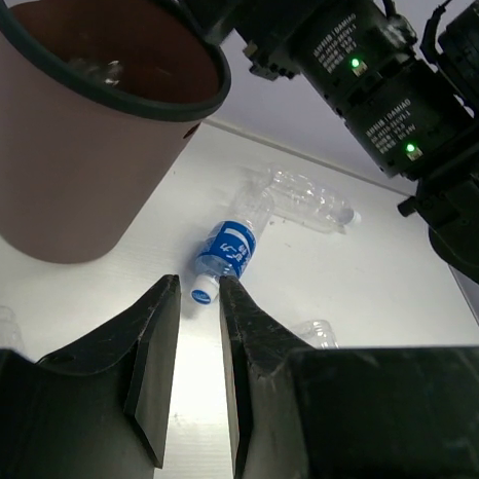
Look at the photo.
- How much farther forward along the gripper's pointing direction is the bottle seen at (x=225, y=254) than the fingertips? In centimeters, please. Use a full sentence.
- The bottle seen at (x=225, y=254) lies ahead of the gripper tips, along the gripper axis, by 21.3 centimeters.
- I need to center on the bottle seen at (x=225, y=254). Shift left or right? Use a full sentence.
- Relative to the gripper, the bottle seen at (x=225, y=254) is on the right.
